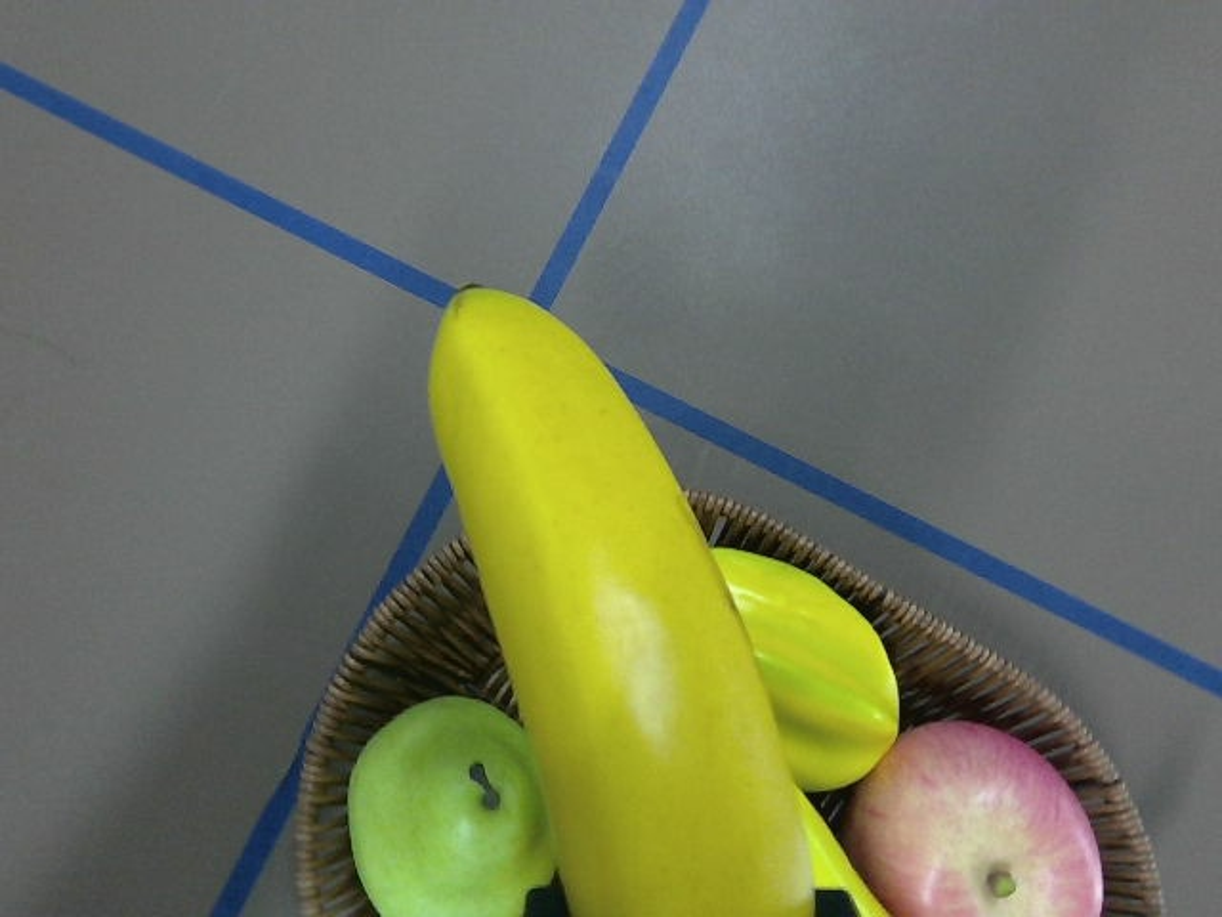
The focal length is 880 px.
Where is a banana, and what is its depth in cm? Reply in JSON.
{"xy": [642, 698], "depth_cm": 14.0}
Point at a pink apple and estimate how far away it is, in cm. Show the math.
Pixel: (965, 826)
Edges: (846, 818), (1087, 818)
Size in the image = 1087 - 846 = 241 px
Actual size: about 7.6 cm
Depth = focal length * actual size / size in the image = 880 * 7.6 / 241 = 27.8 cm
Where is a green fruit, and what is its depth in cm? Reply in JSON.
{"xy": [447, 820], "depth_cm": 27.3}
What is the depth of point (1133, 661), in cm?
36.4
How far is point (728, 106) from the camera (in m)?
0.38
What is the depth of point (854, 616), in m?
0.31
